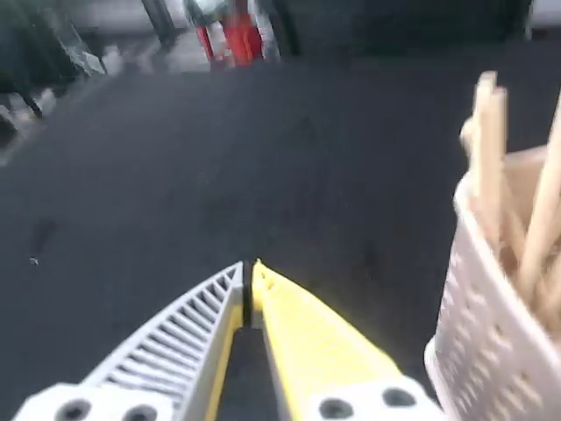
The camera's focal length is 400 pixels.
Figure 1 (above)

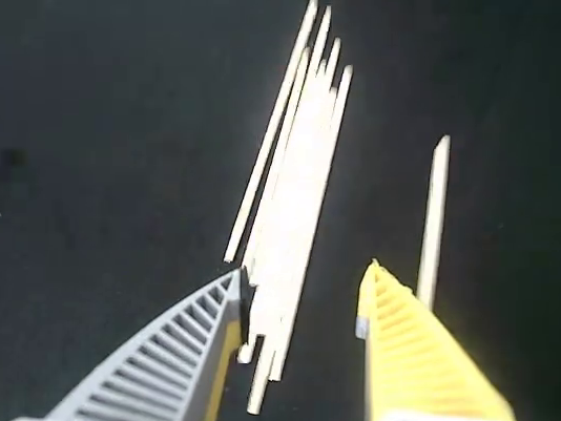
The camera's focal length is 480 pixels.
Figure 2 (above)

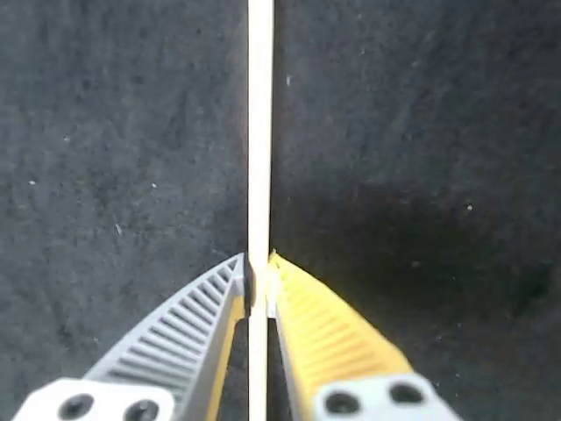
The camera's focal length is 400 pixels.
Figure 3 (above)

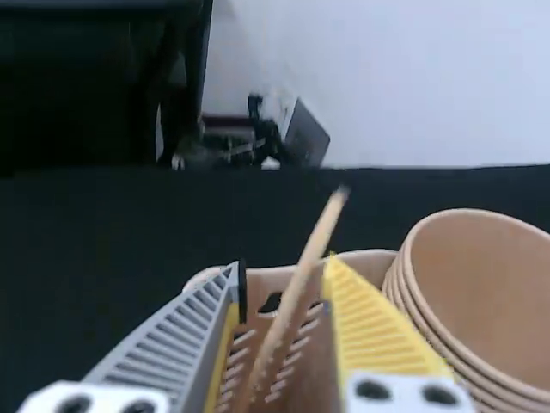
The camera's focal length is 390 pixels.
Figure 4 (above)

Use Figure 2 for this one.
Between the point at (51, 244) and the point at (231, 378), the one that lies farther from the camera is the point at (51, 244).
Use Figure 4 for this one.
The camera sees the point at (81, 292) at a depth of 12 in.
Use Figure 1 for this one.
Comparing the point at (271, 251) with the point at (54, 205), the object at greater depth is the point at (54, 205).
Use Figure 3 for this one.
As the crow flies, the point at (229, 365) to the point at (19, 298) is 3 in.
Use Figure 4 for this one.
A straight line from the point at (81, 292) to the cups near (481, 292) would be 11 in long.
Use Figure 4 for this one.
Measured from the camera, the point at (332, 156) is 52 in away.
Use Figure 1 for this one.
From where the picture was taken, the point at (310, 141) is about 15 in away.
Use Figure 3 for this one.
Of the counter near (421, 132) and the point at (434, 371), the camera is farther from the point at (434, 371).
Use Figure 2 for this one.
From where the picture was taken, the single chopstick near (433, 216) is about 11 in away.
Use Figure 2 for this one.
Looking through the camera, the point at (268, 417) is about 9 in away.
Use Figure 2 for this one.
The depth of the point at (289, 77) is 13 in.
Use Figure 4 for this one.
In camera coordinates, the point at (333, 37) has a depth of 49 in.
